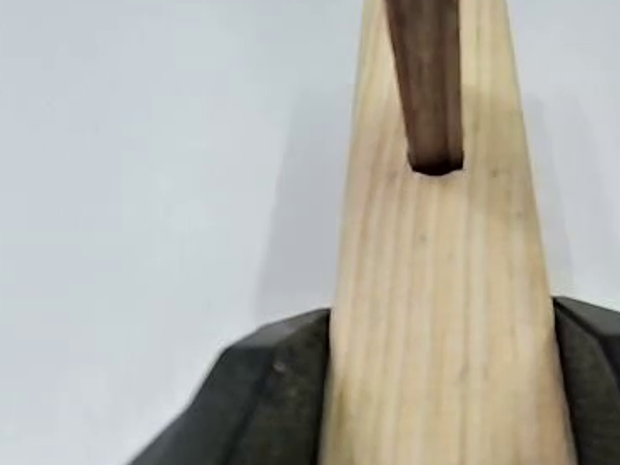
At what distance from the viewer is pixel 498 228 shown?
9.4 centimetres

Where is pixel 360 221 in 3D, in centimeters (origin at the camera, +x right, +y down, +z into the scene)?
(1.0, -0.2, 10.2)

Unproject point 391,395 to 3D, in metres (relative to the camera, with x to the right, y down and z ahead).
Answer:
(0.013, 0.026, 0.079)

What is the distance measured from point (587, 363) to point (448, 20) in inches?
2.24

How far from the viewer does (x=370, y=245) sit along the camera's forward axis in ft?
0.321

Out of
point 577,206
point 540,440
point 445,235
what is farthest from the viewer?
point 577,206

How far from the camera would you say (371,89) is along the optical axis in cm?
12.6

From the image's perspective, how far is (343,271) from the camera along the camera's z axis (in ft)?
0.315

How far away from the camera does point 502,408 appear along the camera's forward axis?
73 millimetres

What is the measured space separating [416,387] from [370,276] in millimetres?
24

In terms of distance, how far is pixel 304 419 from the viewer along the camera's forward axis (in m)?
0.075

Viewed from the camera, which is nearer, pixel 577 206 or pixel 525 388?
pixel 525 388

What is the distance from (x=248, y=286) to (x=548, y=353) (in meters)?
0.116

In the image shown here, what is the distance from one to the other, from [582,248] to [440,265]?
0.340 feet

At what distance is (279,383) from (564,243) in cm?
13.7

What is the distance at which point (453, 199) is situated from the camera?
3.94 inches

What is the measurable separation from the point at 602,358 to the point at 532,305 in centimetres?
2.1

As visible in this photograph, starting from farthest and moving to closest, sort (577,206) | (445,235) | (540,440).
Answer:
(577,206)
(445,235)
(540,440)

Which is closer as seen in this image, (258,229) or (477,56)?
(477,56)

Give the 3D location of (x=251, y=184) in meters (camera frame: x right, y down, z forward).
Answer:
(-0.021, -0.018, 0.206)

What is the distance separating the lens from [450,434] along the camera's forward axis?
7.3 centimetres

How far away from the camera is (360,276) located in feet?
0.309

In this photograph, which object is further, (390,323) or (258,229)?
(258,229)
